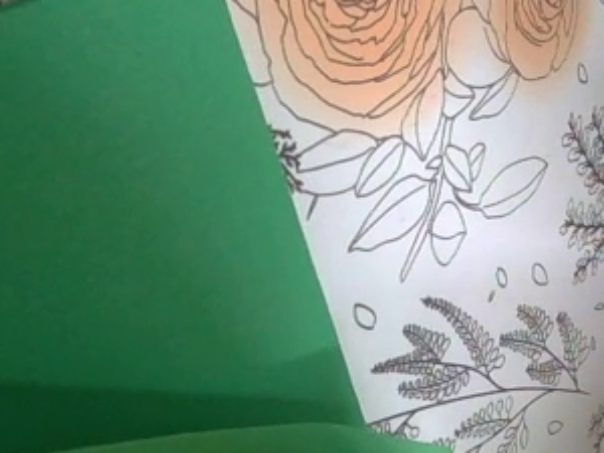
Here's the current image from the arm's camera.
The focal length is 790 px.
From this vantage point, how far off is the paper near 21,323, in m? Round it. about 0.07 m
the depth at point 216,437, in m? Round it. about 0.08 m
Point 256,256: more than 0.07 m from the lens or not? yes
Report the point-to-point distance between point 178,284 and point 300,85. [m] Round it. about 0.03 m
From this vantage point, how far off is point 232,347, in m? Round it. about 0.09 m
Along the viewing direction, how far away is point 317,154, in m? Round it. about 0.10 m
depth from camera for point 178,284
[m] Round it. about 0.08 m
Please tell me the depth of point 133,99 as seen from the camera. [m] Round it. about 0.08 m
